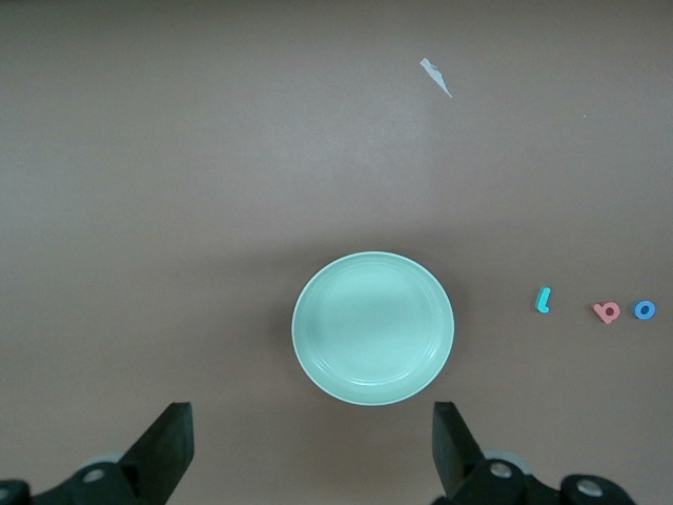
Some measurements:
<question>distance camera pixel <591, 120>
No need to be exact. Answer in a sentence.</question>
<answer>Along the camera's viewing axis, pixel <591, 120> is 0.48 metres out.</answer>
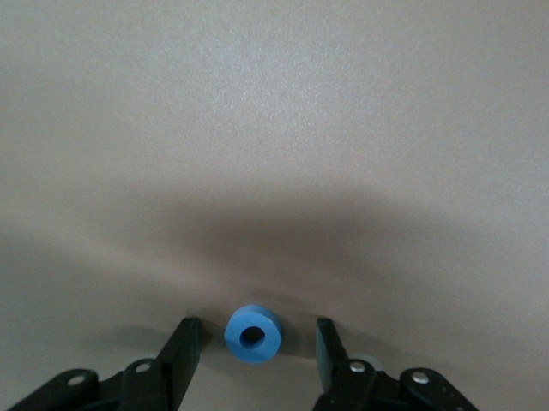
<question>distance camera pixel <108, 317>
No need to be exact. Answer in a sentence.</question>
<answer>Along the camera's viewing axis, pixel <108, 317> is 0.15 metres out.</answer>
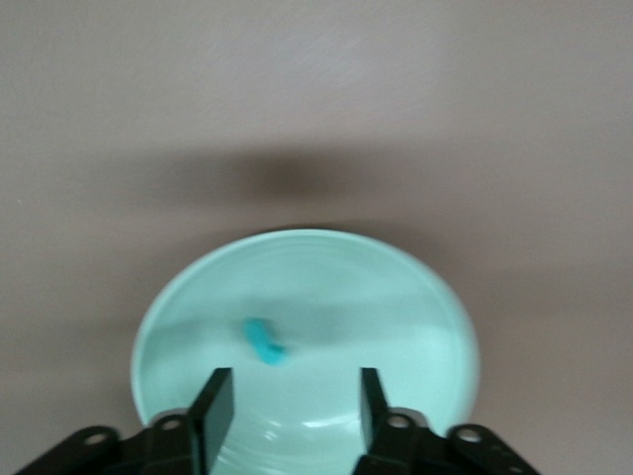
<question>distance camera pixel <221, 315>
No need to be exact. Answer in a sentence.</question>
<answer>Along the camera's viewing axis, pixel <221, 315> is 0.23 metres out.</answer>
